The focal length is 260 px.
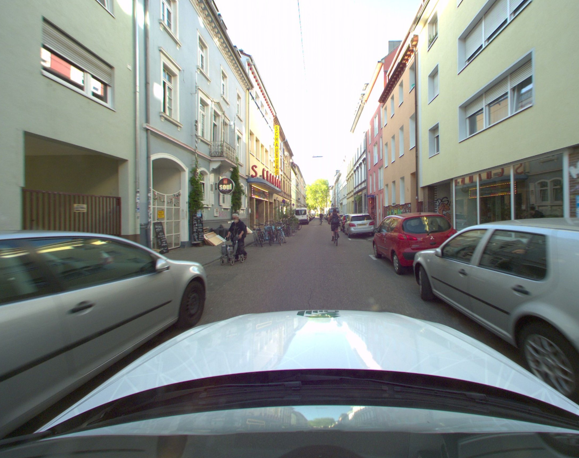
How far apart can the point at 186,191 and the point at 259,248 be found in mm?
4241

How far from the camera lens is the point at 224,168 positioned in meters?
16.1

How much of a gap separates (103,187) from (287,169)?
4300 centimetres

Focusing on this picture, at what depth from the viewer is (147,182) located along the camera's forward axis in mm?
9523

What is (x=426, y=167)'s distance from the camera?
12594 millimetres

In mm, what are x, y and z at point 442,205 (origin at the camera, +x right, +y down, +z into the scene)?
(8191, -1201, 12852)

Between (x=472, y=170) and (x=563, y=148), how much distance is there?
11.0 feet

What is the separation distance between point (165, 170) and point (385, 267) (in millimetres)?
10589

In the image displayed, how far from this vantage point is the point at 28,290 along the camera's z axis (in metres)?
2.08

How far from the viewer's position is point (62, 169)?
9.19 m

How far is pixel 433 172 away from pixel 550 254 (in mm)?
11392

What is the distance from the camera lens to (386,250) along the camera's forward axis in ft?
23.6

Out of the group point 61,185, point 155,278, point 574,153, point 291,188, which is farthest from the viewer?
point 291,188

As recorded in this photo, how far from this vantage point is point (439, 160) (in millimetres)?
11130

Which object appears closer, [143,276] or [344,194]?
[143,276]

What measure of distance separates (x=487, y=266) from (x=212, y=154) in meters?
14.1

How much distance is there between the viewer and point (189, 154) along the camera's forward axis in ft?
41.1

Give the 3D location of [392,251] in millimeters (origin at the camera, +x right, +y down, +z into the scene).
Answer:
(2840, 604, 6815)

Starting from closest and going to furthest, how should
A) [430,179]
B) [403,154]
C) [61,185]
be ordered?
[61,185] < [430,179] < [403,154]

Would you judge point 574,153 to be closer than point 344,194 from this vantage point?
Yes

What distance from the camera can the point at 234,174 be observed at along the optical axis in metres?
18.1

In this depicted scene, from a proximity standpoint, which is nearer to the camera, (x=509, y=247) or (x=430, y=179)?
(x=509, y=247)

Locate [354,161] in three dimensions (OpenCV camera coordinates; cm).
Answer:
(1066, -1066, 3986)
